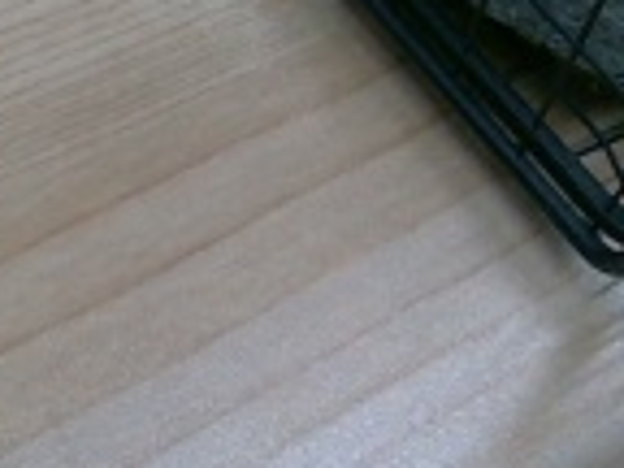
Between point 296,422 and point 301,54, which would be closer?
point 296,422

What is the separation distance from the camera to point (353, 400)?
0.347 feet

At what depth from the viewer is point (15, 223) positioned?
0.378 ft

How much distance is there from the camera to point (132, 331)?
0.355ft

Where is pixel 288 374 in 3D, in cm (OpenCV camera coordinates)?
(-0.3, 1.6, 10.7)

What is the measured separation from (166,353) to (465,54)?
0.177 feet

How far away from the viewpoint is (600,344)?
11.2 centimetres

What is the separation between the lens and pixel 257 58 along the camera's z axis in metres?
0.133

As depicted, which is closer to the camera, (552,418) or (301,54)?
(552,418)

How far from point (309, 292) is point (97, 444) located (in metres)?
0.031

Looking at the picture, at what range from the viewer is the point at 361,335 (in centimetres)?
11.0

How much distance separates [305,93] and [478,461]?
0.055m

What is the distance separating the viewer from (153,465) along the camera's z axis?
100 mm

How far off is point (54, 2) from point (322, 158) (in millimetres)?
46

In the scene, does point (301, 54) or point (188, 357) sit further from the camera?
point (301, 54)

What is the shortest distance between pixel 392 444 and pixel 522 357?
0.019 meters

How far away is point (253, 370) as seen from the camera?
107 millimetres

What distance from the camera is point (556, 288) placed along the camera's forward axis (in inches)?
4.56

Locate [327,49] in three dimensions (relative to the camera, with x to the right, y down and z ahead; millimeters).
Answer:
(2, -25, 134)

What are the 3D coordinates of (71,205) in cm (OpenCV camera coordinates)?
(-3.0, -0.3, 11.7)

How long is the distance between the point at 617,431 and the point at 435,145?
4.3 cm
